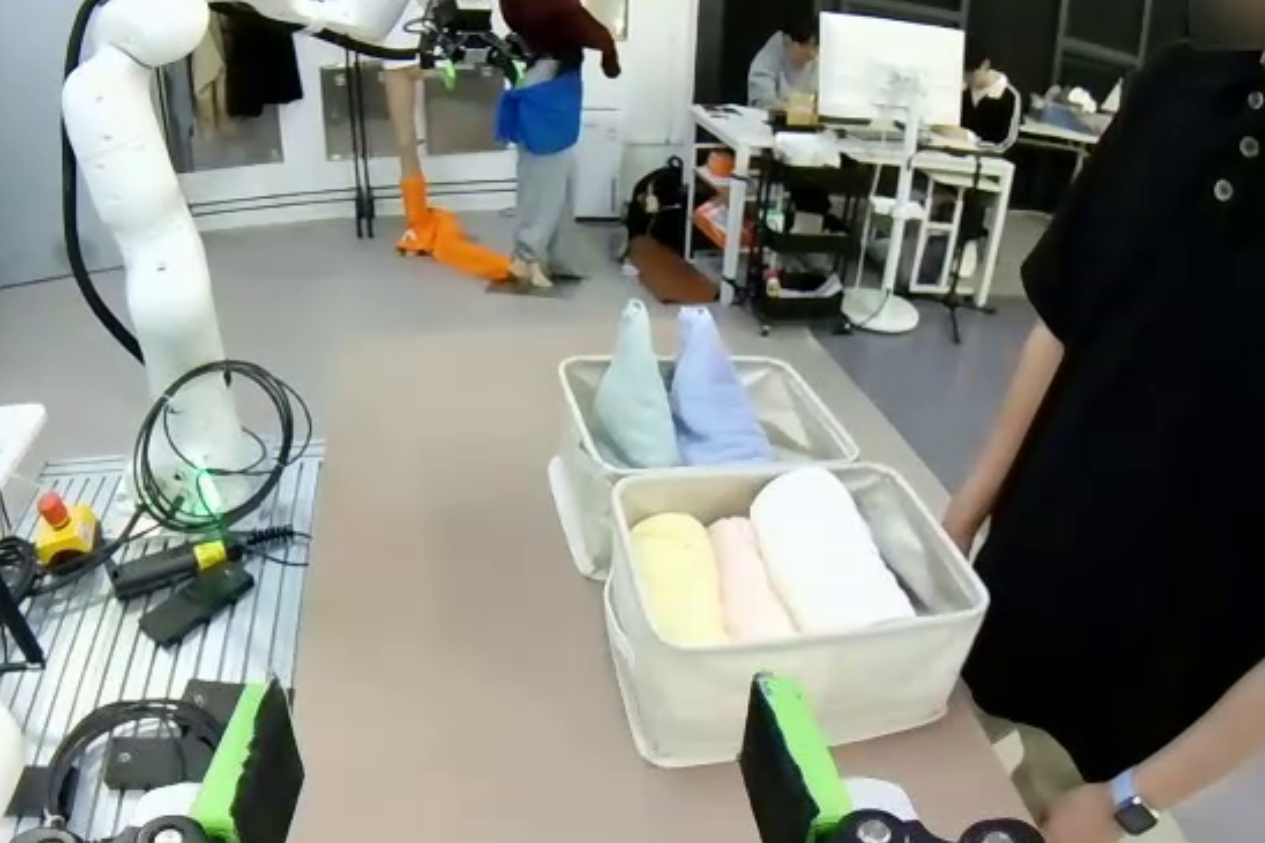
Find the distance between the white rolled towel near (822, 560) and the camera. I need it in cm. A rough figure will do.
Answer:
About 65 centimetres.
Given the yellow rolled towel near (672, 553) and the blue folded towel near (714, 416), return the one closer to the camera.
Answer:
The yellow rolled towel.
